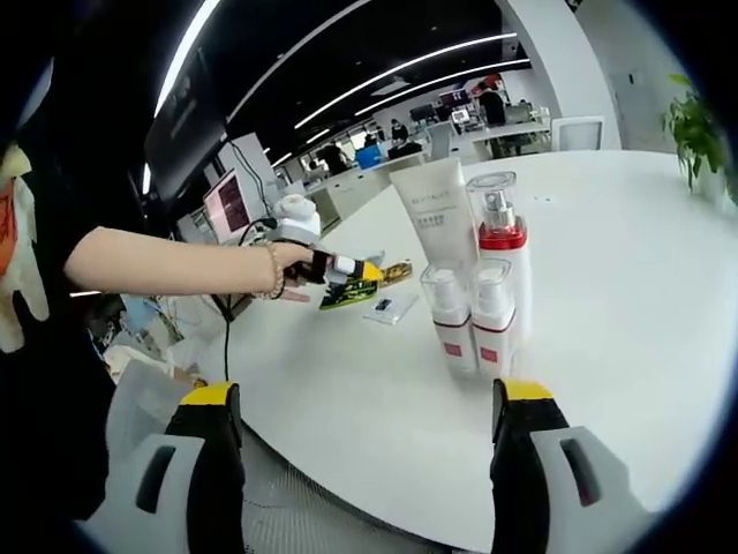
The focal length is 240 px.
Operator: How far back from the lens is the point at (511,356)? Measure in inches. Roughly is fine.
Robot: Around 6 in.
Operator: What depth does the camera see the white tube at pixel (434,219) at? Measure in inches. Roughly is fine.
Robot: Around 7 in.
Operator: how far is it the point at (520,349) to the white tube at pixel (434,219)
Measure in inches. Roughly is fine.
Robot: Around 6 in.
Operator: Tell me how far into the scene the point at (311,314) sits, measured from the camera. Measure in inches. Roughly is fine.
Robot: Around 17 in.
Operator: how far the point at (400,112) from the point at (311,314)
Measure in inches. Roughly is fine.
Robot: Around 226 in.
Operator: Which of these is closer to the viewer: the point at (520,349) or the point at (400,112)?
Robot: The point at (520,349).
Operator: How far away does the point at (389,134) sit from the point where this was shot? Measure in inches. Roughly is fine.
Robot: Around 194 in.
